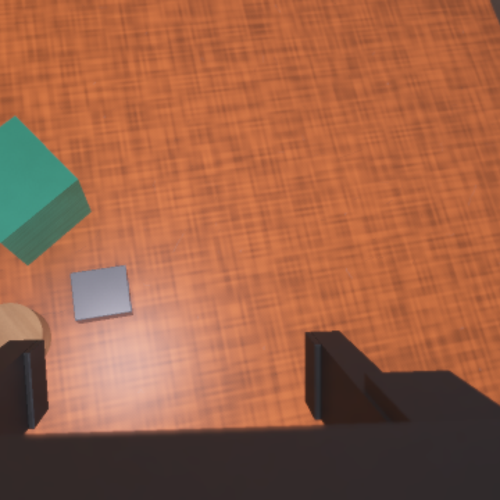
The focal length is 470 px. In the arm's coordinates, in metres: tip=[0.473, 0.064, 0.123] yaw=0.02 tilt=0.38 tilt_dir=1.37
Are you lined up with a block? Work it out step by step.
Block: pixel (100, 295)
Going straight down, the gripper lands at: (169, 373)
Offset right in the picture: about -0.039 m
Offset up in the picture: about 0.044 m
Picture right, in the arm's axes = (cos(yaw), sin(yaw)) = (cos(0.02), sin(0.02)) = (1.000, 0.020)
Picture up, in the arm's axes = (-sin(yaw), cos(yaw)) = (-0.020, 1.000)
Move = offset right * picture right + offset up * picture up = -0.039 * (1.000, 0.020) + 0.044 * (-0.020, 1.000) = (-0.040, 0.043) m
Goal = tip + move = (0.473, 0.064) + (-0.040, 0.043) = (0.433, 0.107) m
Length of the move = sqrt((-0.040)^2 + 0.043^2) = 0.059 m
Lined up (within 0.02 m)? 0.059 >= 0.02, so no
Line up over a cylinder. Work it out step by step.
Cylinder: pixel (7, 328)
Going straight down, the gripper lands at: (169, 373)
Offset right in the picture: about -0.087 m
Offset up in the picture: about 0.026 m
Picture right, in the arm's axes = (cos(yaw), sin(yaw)) = (cos(0.02), sin(0.02)) = (1.000, 0.020)
Picture up, in the arm's axes = (-sin(yaw), cos(yaw)) = (-0.020, 1.000)
Move = offset right * picture right + offset up * picture up = -0.087 * (1.000, 0.020) + 0.026 * (-0.020, 1.000) = (-0.088, 0.024) m
Goal = tip + move = (0.473, 0.064) + (-0.088, 0.024) = (0.385, 0.088) m
Length of the move = sqrt((-0.088)^2 + 0.024^2) = 0.091 m
Lined up already (within 0.02 m)? 0.091 >= 0.02, so no
